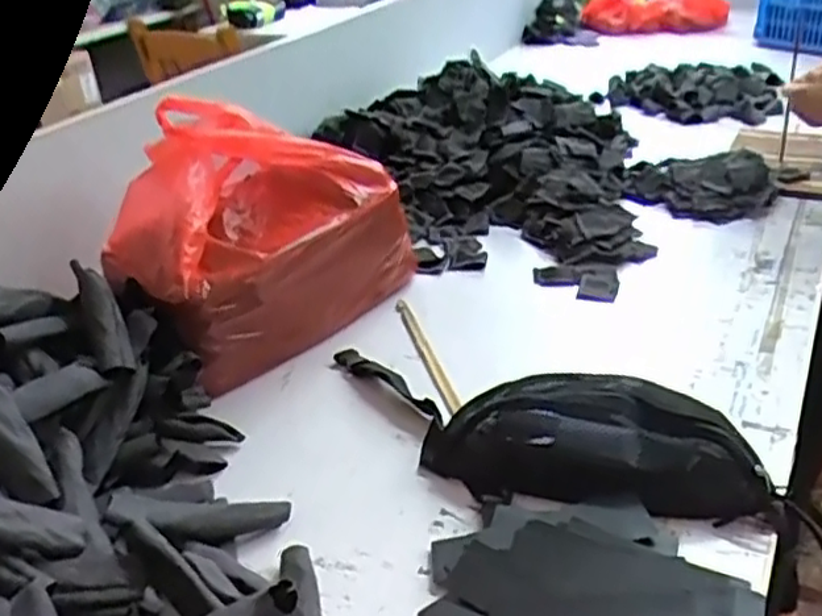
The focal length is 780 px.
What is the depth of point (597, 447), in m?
0.684
